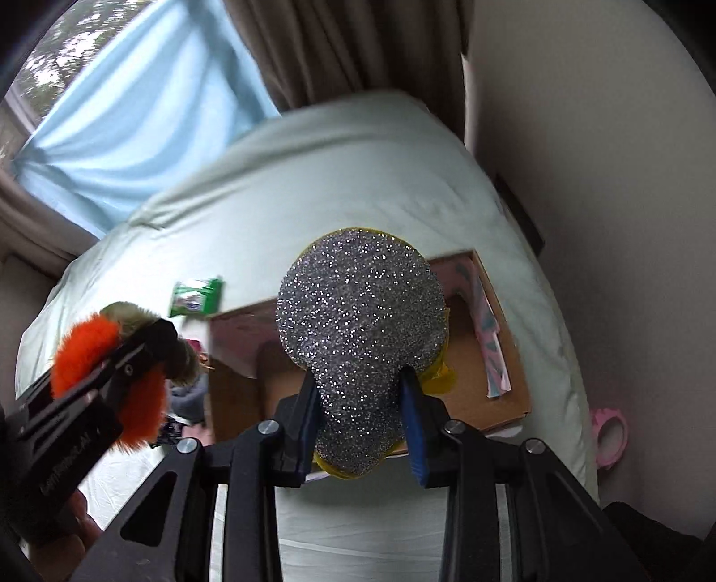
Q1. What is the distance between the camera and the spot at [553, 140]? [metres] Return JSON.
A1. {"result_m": 0.341}

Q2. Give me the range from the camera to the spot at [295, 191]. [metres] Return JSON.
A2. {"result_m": 0.461}

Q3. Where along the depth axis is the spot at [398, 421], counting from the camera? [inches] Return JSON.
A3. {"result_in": 4.0}

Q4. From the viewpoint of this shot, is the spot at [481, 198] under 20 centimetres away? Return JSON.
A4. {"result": false}

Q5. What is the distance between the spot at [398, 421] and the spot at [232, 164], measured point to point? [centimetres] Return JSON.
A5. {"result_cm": 63.3}

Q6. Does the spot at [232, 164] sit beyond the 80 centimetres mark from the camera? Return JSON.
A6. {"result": false}

